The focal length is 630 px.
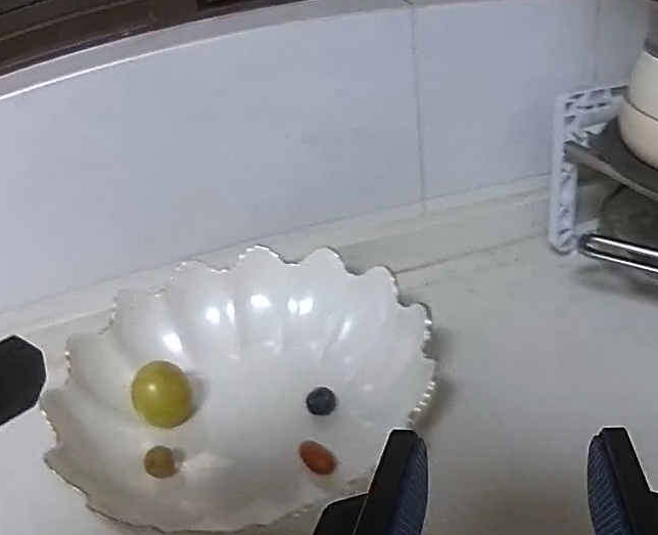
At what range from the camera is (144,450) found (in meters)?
0.440

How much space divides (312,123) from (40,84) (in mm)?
236

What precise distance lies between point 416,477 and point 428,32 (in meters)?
0.470

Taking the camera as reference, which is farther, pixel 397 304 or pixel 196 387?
pixel 196 387

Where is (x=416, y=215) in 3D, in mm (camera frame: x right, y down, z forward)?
(82, -49, 593)

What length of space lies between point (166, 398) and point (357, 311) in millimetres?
161

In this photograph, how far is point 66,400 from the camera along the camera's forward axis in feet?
1.406

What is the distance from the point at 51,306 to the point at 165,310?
12.8 cm

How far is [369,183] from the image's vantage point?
56.9cm

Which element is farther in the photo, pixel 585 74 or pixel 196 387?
pixel 585 74

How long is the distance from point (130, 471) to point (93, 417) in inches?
1.99

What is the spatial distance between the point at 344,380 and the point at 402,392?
7.2 centimetres

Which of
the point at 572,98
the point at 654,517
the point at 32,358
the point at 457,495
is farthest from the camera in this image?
the point at 572,98

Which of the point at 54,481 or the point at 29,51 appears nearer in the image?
the point at 54,481

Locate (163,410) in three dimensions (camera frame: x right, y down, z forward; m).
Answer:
(-0.125, 0.102, 0.446)

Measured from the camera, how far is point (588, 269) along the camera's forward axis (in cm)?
55.9

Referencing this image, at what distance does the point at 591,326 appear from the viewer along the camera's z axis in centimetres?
49.0

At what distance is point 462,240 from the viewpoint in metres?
0.604

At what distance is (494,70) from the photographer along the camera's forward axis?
53.7cm

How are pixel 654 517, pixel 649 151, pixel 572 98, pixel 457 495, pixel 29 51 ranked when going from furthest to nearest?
1. pixel 29 51
2. pixel 572 98
3. pixel 649 151
4. pixel 457 495
5. pixel 654 517

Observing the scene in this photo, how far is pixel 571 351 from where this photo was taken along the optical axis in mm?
470

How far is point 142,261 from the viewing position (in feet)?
1.819

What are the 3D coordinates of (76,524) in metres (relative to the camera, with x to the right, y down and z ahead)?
(-0.191, 0.175, 0.400)
